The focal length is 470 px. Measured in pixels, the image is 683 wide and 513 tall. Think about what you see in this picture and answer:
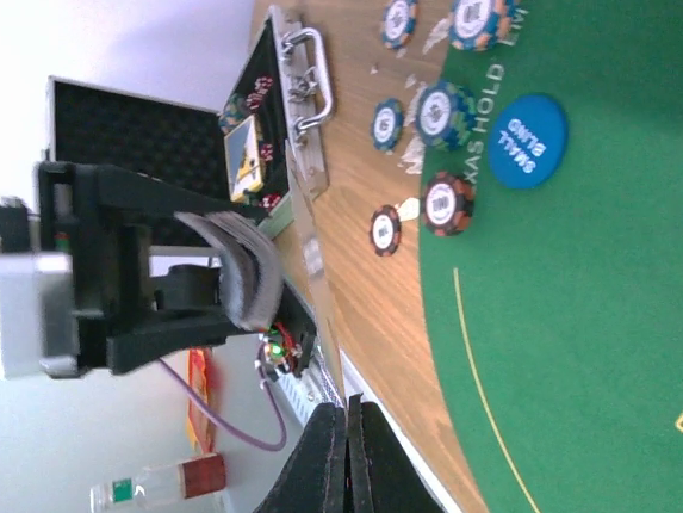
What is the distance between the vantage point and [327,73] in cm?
43.9

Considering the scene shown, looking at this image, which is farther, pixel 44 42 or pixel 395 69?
pixel 44 42

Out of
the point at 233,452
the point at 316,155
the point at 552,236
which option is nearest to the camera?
the point at 552,236

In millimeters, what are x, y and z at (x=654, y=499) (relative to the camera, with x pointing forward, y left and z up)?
(192, -133, -103)

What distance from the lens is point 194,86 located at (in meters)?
0.69

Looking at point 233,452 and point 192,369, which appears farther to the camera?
point 192,369

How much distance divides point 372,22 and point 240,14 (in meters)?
0.37

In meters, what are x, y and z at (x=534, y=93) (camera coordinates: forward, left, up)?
(0.242, -0.101, 0.085)

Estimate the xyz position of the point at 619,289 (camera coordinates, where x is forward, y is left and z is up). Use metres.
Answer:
(0.206, -0.125, -0.015)

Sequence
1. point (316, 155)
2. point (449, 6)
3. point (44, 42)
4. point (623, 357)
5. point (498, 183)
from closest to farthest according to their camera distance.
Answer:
point (623, 357) < point (498, 183) < point (449, 6) < point (316, 155) < point (44, 42)

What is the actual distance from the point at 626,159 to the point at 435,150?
0.423 ft

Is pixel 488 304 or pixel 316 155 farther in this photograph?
pixel 316 155

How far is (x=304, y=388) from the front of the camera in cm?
50.0

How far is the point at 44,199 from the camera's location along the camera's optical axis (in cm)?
20.8

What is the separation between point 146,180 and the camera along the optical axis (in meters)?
0.22

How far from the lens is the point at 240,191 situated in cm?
57.7

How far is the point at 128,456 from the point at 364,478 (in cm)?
111.6

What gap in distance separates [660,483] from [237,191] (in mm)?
502

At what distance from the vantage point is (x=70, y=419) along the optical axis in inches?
36.01

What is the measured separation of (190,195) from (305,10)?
13.82 inches

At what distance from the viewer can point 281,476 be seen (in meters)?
0.06

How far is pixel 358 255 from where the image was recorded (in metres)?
0.41

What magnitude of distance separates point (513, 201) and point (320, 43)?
27.9cm
